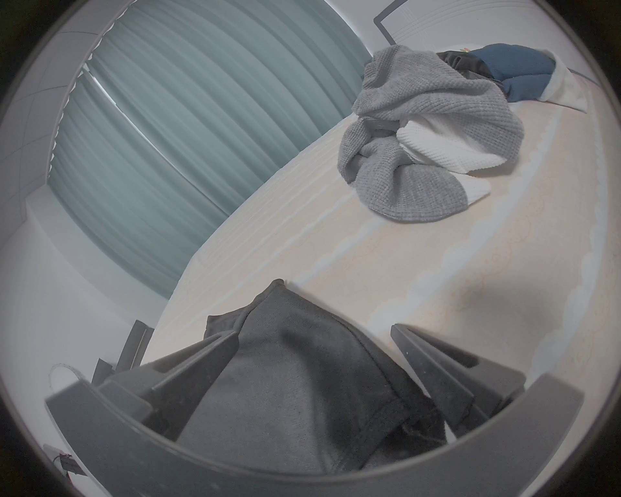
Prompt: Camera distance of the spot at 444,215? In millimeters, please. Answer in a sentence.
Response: The spot at 444,215 sits 100 millimeters from the camera.

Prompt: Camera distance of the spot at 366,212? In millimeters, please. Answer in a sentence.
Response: The spot at 366,212 sits 168 millimeters from the camera.

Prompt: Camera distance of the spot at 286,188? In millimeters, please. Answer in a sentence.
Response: The spot at 286,188 sits 491 millimeters from the camera.

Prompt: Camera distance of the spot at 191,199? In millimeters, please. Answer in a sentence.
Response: The spot at 191,199 sits 1228 millimeters from the camera.

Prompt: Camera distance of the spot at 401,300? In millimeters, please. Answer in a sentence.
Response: The spot at 401,300 sits 93 millimeters from the camera.

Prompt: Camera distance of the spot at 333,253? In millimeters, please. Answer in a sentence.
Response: The spot at 333,253 sits 160 millimeters from the camera.

